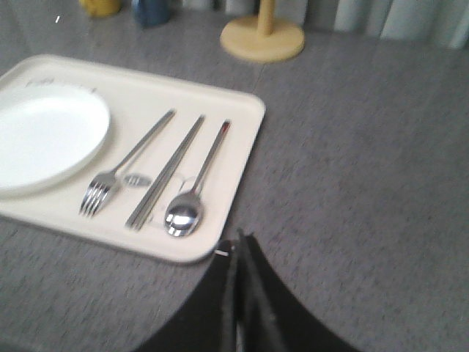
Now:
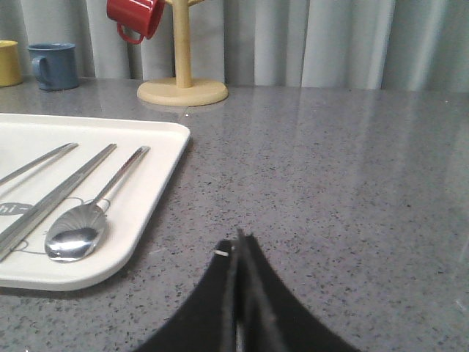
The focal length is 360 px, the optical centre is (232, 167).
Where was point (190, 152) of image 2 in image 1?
[263, 129]
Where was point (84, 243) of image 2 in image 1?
[188, 222]
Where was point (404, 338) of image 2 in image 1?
[383, 329]
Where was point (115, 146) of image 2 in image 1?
[204, 118]
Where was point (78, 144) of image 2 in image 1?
[176, 111]
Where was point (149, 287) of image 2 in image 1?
hidden
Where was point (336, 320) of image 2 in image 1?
[343, 308]
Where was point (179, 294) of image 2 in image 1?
hidden
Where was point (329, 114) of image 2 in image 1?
[397, 88]
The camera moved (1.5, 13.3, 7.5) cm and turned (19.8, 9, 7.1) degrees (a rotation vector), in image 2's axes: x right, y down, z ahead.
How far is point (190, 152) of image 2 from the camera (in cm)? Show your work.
In image 1: (263, 129)
Lens distortion: small
Corrected for the turn = (263, 129) rotated by (-19.8, -9, -7.1) degrees = (209, 255)
Disparity in y = 255 - 152 = 103 px
Pixels from centre = 255 - 167 = 88 px
Depth = (focal length * move down - pixels from centre * move ahead) / disparity = (360 * 13.3 - 88 * 7.5) / 103 = (4788 - 660) / 103 = 4128 / 103 = 40.1 cm
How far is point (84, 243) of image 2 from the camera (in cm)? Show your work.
In image 1: (188, 222)
Lens distortion: small
Corrected for the turn = (188, 222) rotated by (-19.8, -9, -7.1) degrees = (136, 377)
Disparity in y = 377 - 243 = 134 px
Pixels from centre = 377 - 167 = 210 px
Depth = (focal length * move down - pixels from centre * move ahead) / disparity = (360 * 13.3 - 210 * 7.5) / 134 = (4788 - 1575) / 134 = 3213 / 134 = 24.0 cm
